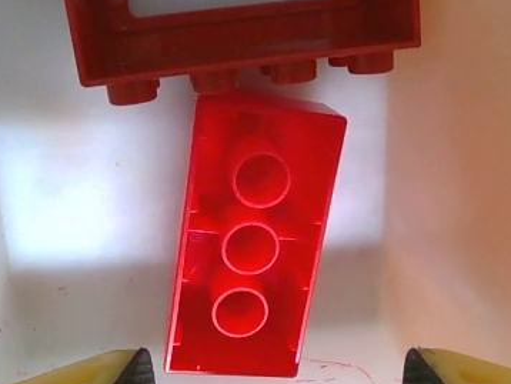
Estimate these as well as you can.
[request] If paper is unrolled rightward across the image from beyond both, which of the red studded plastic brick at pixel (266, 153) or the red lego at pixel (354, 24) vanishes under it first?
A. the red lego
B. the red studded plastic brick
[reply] B
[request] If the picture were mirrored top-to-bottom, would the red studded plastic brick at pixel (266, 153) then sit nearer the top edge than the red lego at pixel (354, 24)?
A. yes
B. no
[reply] A
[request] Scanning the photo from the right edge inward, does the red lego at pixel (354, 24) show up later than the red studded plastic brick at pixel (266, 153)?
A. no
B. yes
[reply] A
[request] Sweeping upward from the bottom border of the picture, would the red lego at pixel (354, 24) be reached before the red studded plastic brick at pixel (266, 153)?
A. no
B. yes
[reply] A
